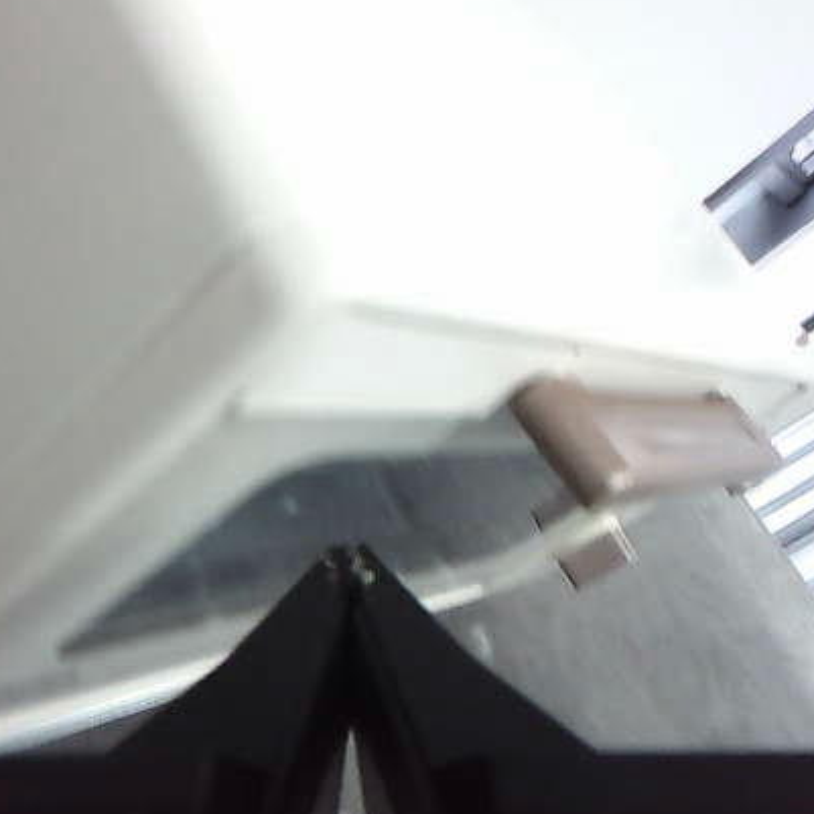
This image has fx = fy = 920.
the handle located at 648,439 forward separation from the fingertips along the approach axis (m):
0.08
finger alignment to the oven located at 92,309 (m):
0.04 left, 0.03 up
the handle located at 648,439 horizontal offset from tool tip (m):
0.06 right
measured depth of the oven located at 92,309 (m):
0.14
